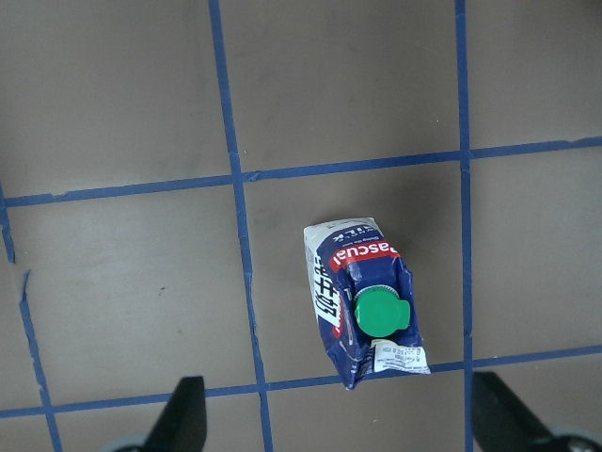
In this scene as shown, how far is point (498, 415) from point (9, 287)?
504 millimetres

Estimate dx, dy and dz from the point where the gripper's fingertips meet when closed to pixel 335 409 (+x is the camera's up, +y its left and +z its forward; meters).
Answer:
(-0.156, -0.023, 0.346)

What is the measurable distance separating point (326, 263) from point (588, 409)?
428 millimetres

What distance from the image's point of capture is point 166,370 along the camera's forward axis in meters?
0.49

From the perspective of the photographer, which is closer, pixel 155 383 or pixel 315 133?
pixel 315 133

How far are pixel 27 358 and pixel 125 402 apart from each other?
118 millimetres

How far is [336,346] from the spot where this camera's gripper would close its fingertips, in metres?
0.16

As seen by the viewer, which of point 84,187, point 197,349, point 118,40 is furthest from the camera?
point 197,349

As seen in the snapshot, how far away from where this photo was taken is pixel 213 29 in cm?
41.9

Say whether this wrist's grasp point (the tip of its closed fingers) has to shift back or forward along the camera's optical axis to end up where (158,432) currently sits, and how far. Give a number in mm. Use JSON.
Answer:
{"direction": "back", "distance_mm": 48}

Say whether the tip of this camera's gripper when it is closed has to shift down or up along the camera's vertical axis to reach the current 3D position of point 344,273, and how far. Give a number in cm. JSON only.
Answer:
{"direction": "up", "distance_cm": 2.6}

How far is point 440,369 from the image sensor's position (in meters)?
0.50

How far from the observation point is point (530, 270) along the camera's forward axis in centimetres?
47.9

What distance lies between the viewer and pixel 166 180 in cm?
44.6

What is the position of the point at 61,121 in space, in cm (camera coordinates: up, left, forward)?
(10.1, 24.3, 43.1)

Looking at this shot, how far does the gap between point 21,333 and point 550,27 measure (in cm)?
64.1

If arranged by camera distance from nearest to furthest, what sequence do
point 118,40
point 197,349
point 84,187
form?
point 118,40, point 84,187, point 197,349

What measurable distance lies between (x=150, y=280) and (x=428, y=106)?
0.34m

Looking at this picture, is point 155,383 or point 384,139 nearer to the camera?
point 384,139

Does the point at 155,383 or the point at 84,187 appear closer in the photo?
the point at 84,187

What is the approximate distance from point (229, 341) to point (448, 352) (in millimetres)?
247

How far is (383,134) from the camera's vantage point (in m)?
0.44

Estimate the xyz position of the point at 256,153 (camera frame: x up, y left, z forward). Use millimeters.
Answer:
(71, 51, 444)

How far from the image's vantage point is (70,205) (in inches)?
17.63

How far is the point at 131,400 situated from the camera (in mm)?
494

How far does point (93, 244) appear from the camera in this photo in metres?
0.46

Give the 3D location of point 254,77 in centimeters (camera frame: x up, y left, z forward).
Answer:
(14.3, 5.1, 42.9)
